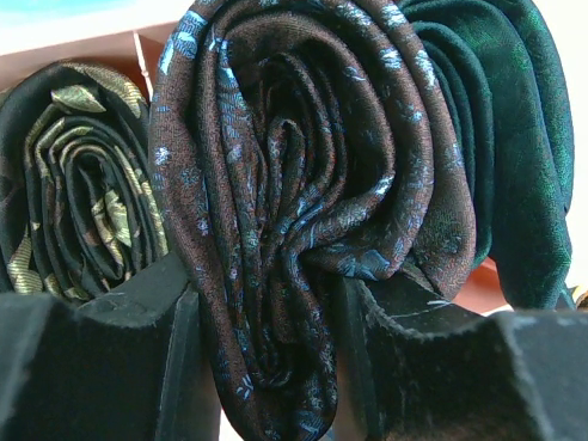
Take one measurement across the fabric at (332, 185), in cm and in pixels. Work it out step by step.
Actual size ≈ 6.0 cm
Endpoints: (169, 238), (457, 146)
Apparent size = √((457 - 169)² + (238 - 146)²) = 302 px
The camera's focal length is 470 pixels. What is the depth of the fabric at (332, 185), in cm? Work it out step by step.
Depth = focal length × actual size / apparent size = 470 × 6.0 / 302 = 9.3 cm
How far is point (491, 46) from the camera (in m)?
0.138
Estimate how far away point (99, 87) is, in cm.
13.5
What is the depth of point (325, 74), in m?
0.102
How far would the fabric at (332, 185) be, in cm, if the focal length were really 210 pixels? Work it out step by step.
Depth = focal length × actual size / apparent size = 210 × 6.0 / 302 = 4.2 cm
